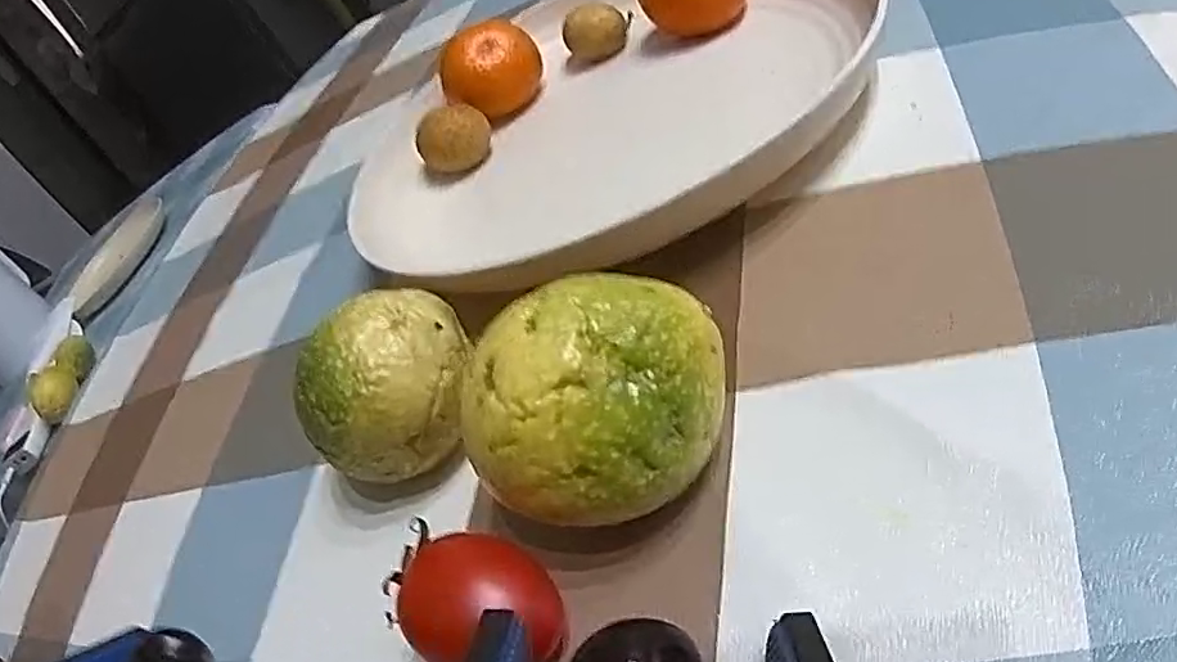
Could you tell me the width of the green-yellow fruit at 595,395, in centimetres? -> In reality, the green-yellow fruit at 595,395 is 4.8 centimetres wide.
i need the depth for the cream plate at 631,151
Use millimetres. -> The z-distance from the camera to the cream plate at 631,151 is 249 millimetres.
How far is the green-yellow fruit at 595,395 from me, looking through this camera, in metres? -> The green-yellow fruit at 595,395 has a depth from the camera of 0.134 metres.
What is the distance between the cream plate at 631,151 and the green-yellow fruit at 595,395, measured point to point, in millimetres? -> The 3D distance between the cream plate at 631,151 and the green-yellow fruit at 595,395 comes to 145 millimetres.
